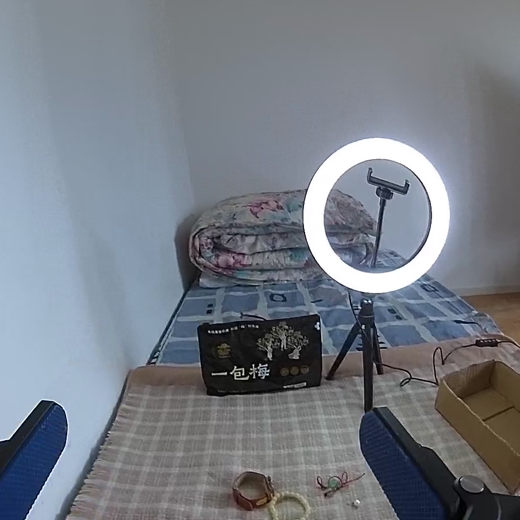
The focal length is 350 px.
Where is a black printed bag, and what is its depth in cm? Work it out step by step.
Pixel: (262, 357)
Edge pixels: (200, 360), (321, 351)
Apparent size = √((321 - 200)² + (360 - 351)²) = 121 px
True size ≈ 23.4 cm
Distance from the camera = focal length · true size / apparent size = 350 · 23.4 / 121 = 67.7 cm
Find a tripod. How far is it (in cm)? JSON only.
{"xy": [368, 345], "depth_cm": 58.7}
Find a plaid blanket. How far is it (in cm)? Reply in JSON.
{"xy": [185, 449], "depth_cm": 54.6}
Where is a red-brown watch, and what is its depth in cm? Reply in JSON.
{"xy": [253, 489], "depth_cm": 45.3}
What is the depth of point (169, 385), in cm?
73.3
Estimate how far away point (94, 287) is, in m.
0.640
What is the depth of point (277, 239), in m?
1.291
